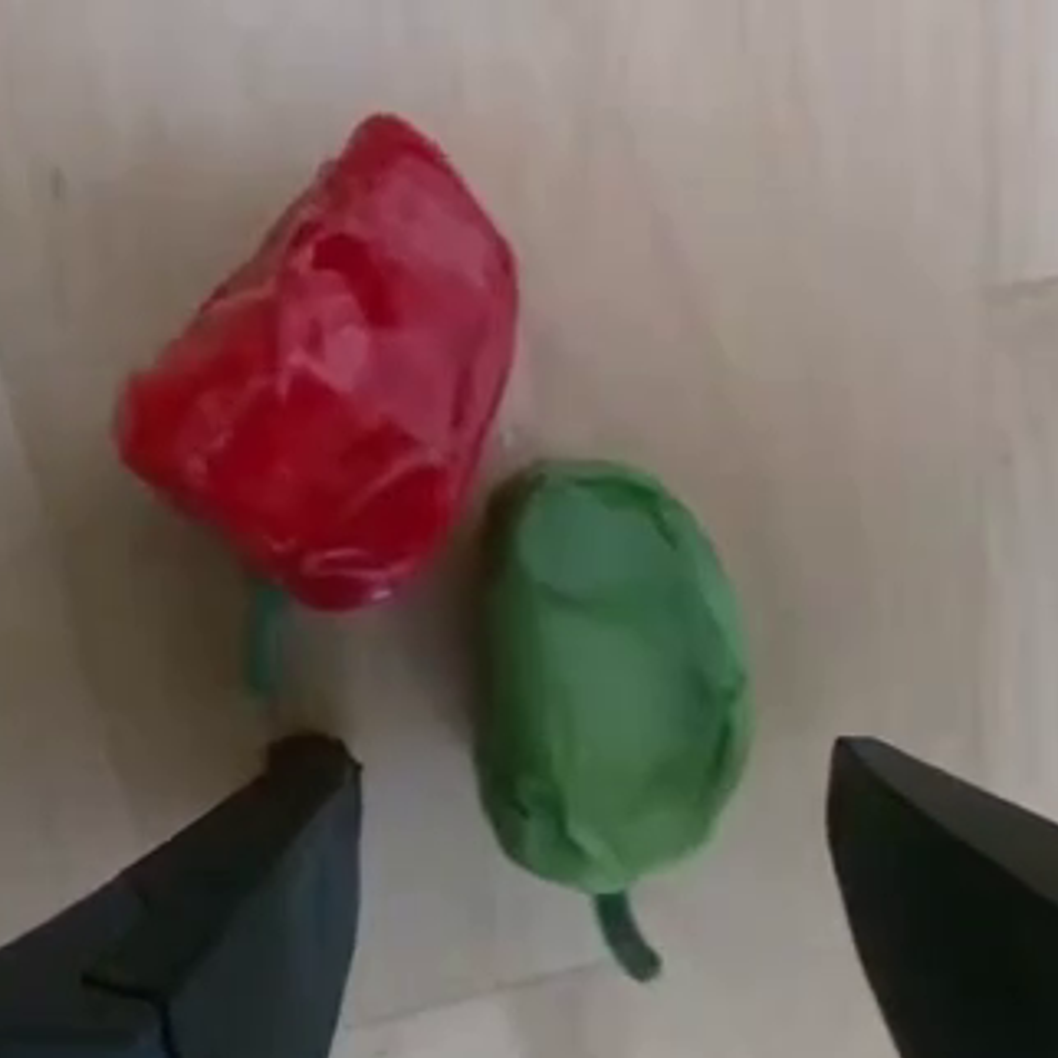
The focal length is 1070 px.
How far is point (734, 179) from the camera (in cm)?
9.6
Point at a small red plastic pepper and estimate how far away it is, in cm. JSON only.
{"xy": [307, 412], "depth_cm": 7.1}
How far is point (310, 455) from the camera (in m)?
0.072
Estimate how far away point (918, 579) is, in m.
0.112
